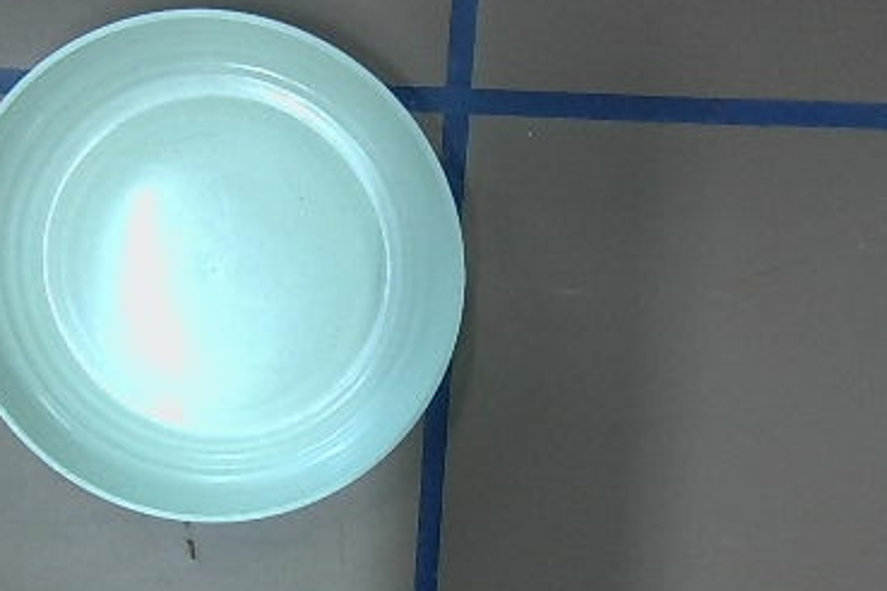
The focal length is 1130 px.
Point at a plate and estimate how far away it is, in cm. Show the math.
Location: (205, 255)
Endpoints: (205, 10), (205, 520)
Span in pixels = 520 - 10 = 510 px
Actual span ≈ 19.9 cm
Distance from the camera = focal length * actual span / span in pixels = 1130 * 19.9 / 510 = 44.1 cm
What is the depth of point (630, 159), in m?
0.444
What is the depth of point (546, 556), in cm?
48.8
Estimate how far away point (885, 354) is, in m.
0.462
